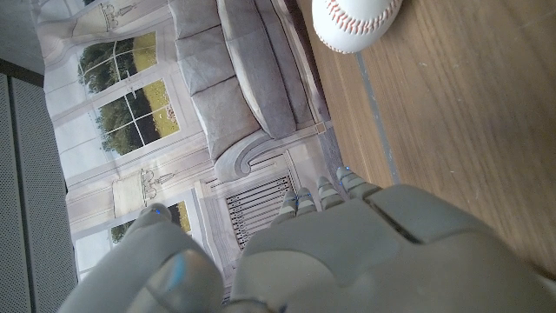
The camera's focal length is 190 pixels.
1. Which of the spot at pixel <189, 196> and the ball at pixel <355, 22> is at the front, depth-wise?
The nearer one is the ball at pixel <355, 22>.
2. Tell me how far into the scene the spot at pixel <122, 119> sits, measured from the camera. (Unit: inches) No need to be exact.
Close to 23 inches.
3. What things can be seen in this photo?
Grey robot hand, baseball, wooden surface, backdrop showing a sofa and windows
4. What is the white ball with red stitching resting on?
The brown wooden surface
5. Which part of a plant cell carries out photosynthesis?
The chloroplast
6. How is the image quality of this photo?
The photo is somewhat soft and hazy, with slightly washed-out colours.
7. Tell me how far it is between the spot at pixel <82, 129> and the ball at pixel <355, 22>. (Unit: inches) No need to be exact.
The distance is about 31 inches.
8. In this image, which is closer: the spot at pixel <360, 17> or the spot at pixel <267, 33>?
The spot at pixel <360, 17>, by the look of it.
